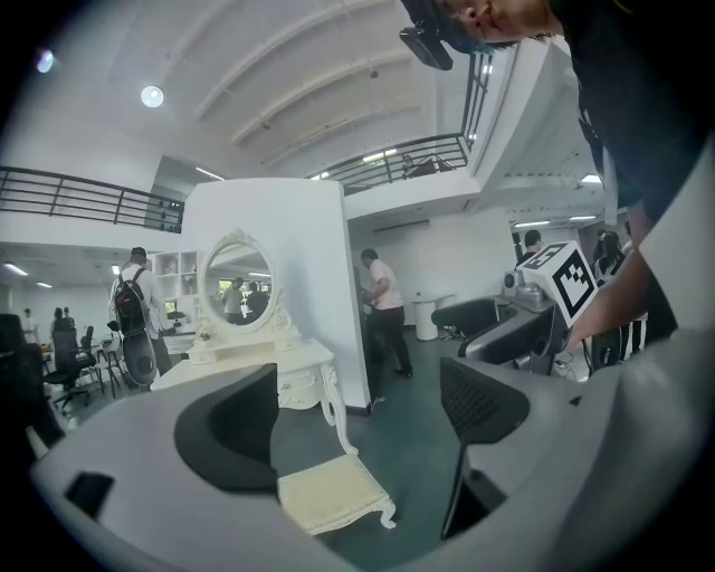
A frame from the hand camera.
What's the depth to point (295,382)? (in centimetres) That's 75.2 cm.
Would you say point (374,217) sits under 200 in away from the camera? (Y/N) Y
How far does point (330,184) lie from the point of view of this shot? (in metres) Estimated at 1.334 m.
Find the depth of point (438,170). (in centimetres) It's 246.5 cm away.
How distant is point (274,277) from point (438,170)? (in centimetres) About 307.1 cm.
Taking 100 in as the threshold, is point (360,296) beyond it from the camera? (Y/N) N
